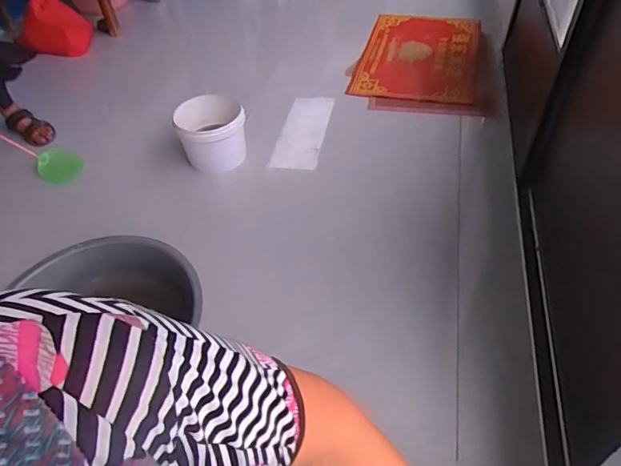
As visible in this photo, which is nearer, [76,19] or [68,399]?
[68,399]

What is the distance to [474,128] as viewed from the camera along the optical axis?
163.8 centimetres

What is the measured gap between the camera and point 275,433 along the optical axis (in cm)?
31.3

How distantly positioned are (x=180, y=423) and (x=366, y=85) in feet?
5.793

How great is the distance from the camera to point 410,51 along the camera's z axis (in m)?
2.004

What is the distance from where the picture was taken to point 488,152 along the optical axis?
5.253 ft

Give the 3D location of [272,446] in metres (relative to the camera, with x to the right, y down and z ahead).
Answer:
(-0.026, 0.143, 0.311)

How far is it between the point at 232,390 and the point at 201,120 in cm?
145.7

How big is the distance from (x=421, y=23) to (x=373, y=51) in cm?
30.1

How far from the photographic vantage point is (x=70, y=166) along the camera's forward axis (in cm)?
159.3

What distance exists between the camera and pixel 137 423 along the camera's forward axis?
21.2 centimetres

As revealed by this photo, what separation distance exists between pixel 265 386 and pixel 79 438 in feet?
0.454

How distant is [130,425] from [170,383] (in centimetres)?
2.8

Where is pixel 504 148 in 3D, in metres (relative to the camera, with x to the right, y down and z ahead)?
(0.660, -0.287, 1.575)

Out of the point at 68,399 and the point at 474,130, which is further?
the point at 474,130

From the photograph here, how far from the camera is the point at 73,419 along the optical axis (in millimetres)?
190

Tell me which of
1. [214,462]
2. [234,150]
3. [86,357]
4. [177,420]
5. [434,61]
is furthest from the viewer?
[434,61]

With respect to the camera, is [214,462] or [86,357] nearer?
[86,357]

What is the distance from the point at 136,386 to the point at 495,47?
212.7cm

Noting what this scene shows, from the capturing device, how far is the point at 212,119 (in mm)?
1612

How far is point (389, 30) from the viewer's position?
7.301 feet

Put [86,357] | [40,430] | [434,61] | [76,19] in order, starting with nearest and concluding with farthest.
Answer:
[40,430]
[86,357]
[434,61]
[76,19]

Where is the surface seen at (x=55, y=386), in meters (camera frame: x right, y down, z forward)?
(-0.103, 0.062, 0.187)
